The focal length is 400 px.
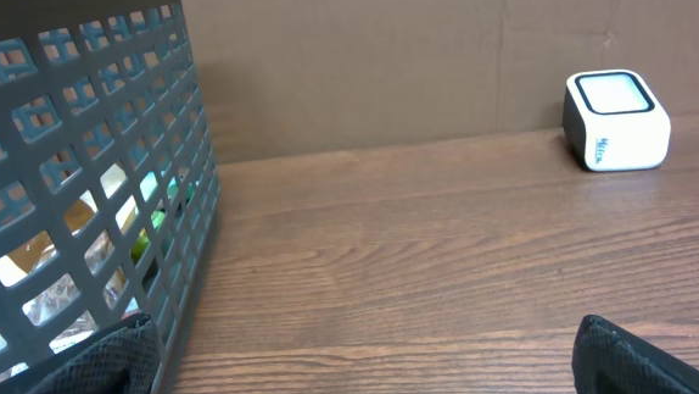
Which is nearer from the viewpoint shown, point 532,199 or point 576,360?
point 576,360

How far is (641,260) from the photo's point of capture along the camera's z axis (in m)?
0.33

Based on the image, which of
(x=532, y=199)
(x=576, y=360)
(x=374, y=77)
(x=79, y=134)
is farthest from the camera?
(x=374, y=77)

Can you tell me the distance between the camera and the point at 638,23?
526mm

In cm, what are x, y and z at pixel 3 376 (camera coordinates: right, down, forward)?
(-13.5, 7.0, 15.7)

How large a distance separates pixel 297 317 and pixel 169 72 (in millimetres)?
227

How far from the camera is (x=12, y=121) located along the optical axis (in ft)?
0.48

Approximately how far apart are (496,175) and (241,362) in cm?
36.6

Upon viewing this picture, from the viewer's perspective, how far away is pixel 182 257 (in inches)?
11.92

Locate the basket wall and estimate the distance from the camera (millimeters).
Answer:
(93, 183), 190 millimeters

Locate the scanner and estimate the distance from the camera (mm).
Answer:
(615, 121), 443 mm

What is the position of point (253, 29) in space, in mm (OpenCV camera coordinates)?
(-136, -239, 567)

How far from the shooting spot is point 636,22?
526 millimetres

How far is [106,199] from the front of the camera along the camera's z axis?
0.665ft

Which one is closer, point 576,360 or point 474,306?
point 576,360

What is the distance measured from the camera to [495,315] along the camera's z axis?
12.08 inches

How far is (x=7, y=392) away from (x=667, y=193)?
0.53 metres

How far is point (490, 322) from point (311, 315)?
14.5cm

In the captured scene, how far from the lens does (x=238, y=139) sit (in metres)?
0.65
